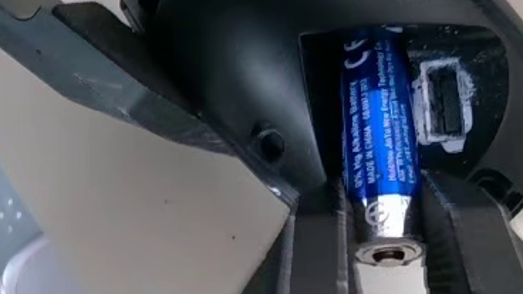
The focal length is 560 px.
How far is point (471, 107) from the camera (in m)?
0.107
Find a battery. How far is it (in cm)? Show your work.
Position in the image: (381, 176)
Edges: (375, 35), (386, 266)
Apparent size = sqrt((386 - 375)^2 + (266 - 35)^2) = 231 px
Real size: about 4.4 cm
Depth = focal length * real size / apparent size = 560 * 4.4 / 231 = 10.7 cm
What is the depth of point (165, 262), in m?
0.156
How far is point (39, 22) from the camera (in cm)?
10.7
